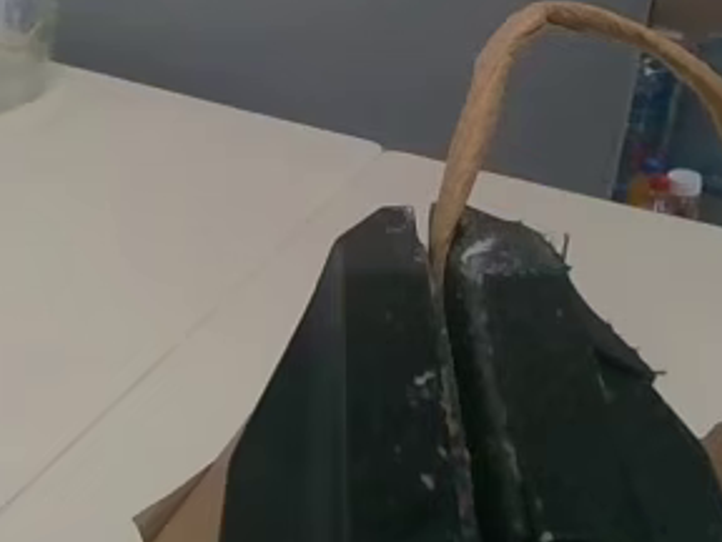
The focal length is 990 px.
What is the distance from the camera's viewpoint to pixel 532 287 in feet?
0.25

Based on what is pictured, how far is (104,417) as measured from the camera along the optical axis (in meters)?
0.42

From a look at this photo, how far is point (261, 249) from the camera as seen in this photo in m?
0.55

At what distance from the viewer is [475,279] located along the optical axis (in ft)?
0.25

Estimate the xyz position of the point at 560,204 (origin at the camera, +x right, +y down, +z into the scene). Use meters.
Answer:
(0.125, -0.042, 0.628)

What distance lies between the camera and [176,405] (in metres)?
0.43

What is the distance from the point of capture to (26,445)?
0.40 meters

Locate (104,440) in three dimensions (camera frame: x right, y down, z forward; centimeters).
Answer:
(-10.3, 6.7, 40.7)

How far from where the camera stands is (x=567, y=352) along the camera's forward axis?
0.07 metres

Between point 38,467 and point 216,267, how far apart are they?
0.16 m

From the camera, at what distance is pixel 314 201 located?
60.1 centimetres

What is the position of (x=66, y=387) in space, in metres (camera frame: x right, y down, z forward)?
(-0.126, 0.050, 0.432)

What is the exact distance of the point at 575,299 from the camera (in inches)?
3.04
